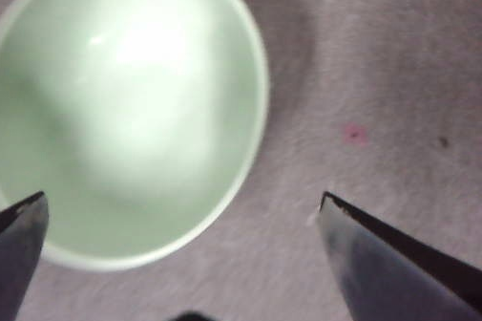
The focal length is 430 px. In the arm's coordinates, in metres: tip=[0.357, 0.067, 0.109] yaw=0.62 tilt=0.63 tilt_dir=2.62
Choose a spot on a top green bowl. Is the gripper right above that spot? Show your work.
Top green bowl: at (118, 99)
Spot straight below the gripper: (241, 215)
Offset right in the picture ≈ -0.066 m
Offset up in the picture ≈ 0.062 m
Picture right, in the arm's axes = (cos(yaw), sin(yaw)) = (cos(0.62), sin(0.62)) = (0.814, 0.581)
Picture up, in the arm's axes = (-sin(yaw), cos(yaw)) = (-0.581, 0.814)
Move = offset right × picture right + offset up × picture up = -0.066 × (0.814, 0.581) + 0.062 × (-0.581, 0.814) = (-0.090, 0.012) m
New position = tip + move = (0.357, 0.067) + (-0.090, 0.012) = (0.267, 0.079) m
Length of the move = √((-0.090)² + 0.012²) = 0.091 m
Lined up (within 0.02 m)? 0.091 ≥ 0.02, so no
